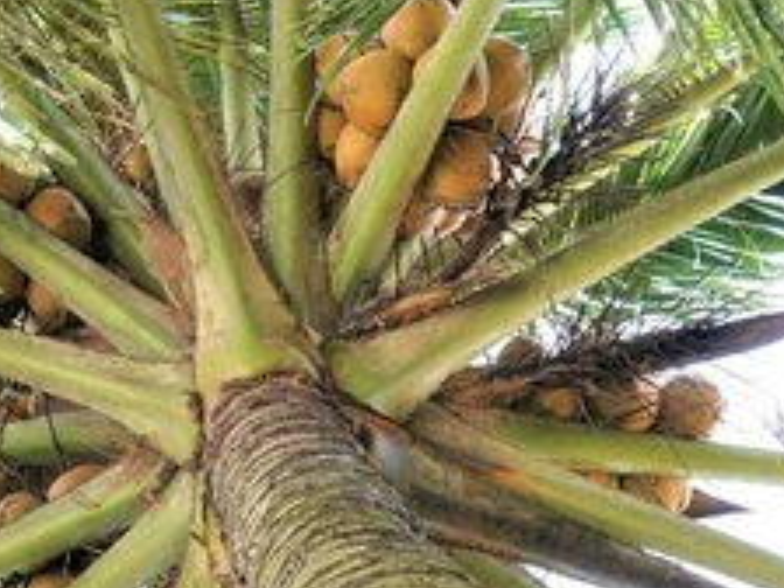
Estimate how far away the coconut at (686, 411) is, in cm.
373.6
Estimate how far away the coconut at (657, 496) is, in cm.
380.5
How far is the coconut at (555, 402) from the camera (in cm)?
371.5
